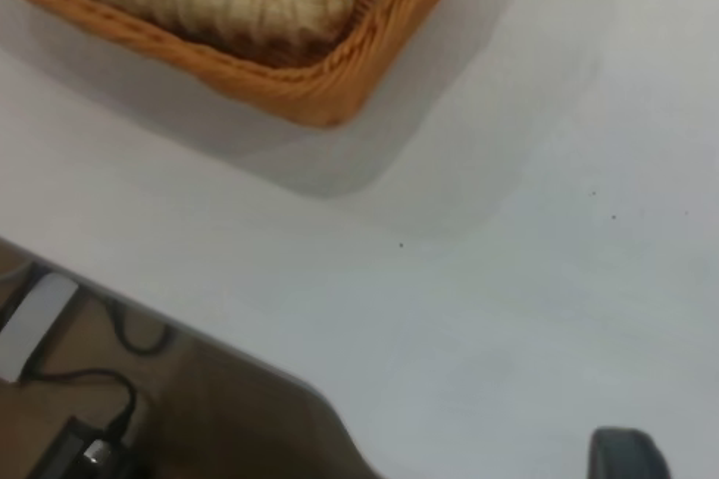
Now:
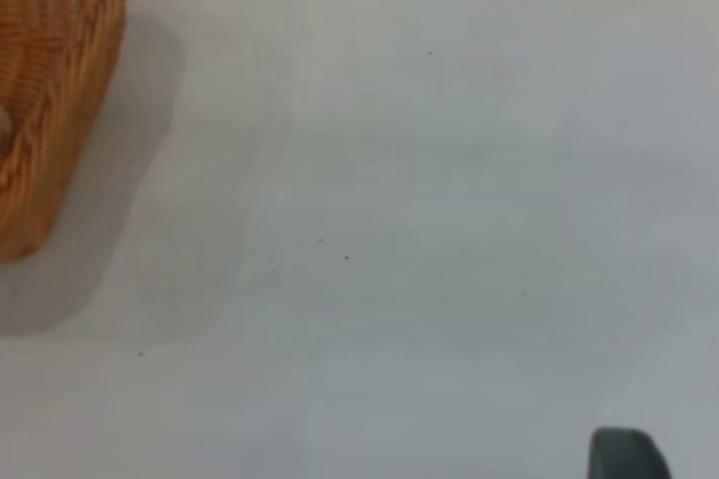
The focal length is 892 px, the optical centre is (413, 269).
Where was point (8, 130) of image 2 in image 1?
[349, 8]
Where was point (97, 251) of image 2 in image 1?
[390, 141]
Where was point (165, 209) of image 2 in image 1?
[460, 120]
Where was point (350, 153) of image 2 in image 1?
[650, 118]
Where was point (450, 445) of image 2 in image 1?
[663, 428]
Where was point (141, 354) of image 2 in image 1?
[401, 245]
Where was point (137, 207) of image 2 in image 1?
[435, 112]
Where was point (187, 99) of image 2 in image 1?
[510, 23]
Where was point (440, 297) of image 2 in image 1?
[697, 284]
